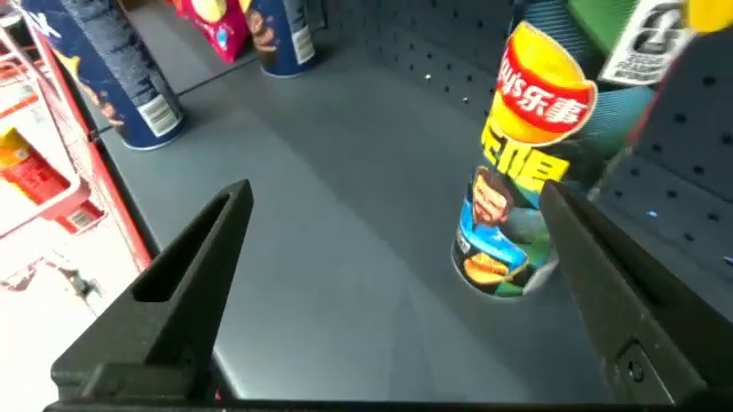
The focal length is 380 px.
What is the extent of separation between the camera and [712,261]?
0.246m

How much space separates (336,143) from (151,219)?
6.47 inches

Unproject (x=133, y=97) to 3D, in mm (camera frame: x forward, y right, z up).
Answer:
(320, -199, 91)

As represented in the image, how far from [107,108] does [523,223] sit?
338 millimetres

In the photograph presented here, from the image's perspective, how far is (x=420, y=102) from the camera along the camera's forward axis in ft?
1.240

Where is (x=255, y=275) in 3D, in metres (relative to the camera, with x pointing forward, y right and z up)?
(0.267, -0.079, -0.049)

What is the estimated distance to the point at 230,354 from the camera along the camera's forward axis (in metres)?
0.234

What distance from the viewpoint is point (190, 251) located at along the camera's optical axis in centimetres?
9.5

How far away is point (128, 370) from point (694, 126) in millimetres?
282

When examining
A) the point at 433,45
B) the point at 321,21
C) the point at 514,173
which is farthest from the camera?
the point at 321,21

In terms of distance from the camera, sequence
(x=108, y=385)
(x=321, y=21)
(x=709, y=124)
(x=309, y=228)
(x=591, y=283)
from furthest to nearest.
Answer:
(x=321, y=21)
(x=309, y=228)
(x=709, y=124)
(x=591, y=283)
(x=108, y=385)

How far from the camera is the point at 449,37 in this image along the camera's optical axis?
13.01 inches

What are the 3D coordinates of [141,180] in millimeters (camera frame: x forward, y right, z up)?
(324, -195, 21)

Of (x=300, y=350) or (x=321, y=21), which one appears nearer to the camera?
(x=300, y=350)

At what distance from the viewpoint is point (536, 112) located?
13.9 centimetres

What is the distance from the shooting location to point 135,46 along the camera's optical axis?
310 mm

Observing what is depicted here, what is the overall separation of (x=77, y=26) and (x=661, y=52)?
13.54 inches

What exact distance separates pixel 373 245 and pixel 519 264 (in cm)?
10.5

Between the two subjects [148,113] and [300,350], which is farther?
[148,113]

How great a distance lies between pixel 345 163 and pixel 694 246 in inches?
10.06

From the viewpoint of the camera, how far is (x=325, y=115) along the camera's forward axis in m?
0.371

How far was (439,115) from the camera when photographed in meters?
0.366
